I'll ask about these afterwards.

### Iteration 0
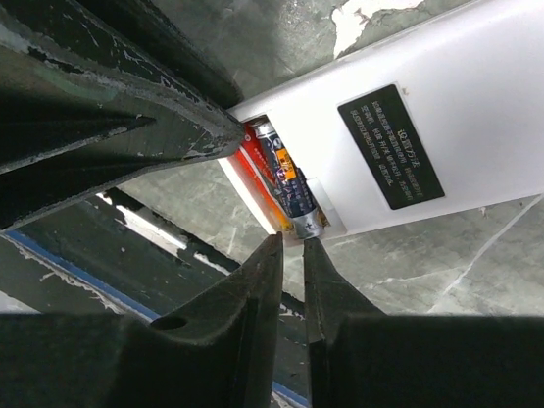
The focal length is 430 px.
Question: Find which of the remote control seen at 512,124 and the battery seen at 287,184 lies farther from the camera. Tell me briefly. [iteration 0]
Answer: The battery is further.

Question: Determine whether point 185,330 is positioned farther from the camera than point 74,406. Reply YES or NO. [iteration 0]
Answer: YES


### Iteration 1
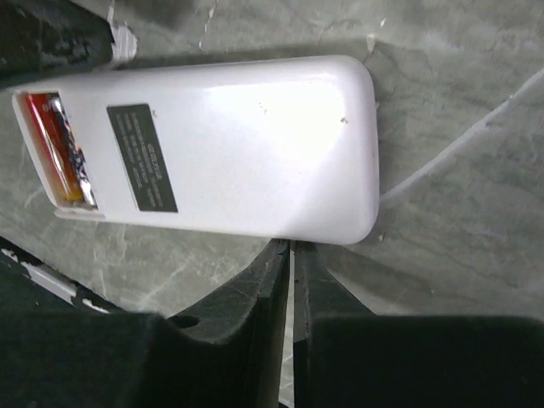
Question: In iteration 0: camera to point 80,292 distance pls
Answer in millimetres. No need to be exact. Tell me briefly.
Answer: Point 80,292 sits about 234 mm away.

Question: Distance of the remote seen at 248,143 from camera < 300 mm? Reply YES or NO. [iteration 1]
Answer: YES

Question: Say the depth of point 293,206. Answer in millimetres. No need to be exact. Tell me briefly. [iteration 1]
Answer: Looks like 126 mm.

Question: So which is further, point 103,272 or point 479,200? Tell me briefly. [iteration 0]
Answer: Point 103,272 is the more distant one.

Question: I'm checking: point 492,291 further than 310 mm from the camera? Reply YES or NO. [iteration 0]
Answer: NO

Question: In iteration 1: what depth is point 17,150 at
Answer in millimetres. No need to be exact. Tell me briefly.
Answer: Approximately 195 mm.

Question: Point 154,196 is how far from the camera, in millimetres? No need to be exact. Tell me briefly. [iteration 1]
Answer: About 147 mm from the camera.

